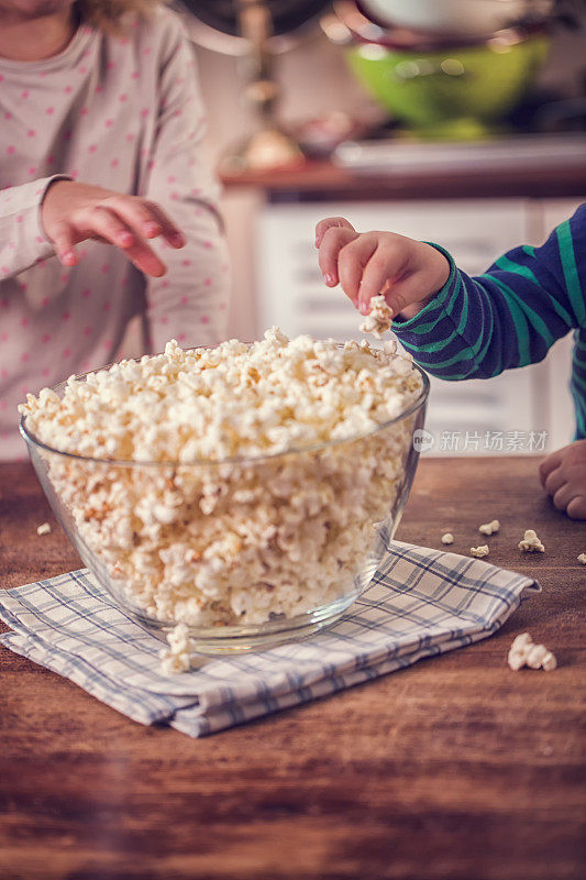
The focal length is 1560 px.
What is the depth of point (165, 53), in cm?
159.5
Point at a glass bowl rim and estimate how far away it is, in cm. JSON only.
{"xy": [233, 458], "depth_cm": 98.6}
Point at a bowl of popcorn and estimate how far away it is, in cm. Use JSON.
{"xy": [231, 480], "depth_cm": 98.6}
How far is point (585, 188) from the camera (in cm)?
213.5
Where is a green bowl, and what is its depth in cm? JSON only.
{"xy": [450, 84], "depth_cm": 220.2}
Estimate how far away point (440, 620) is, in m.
1.054
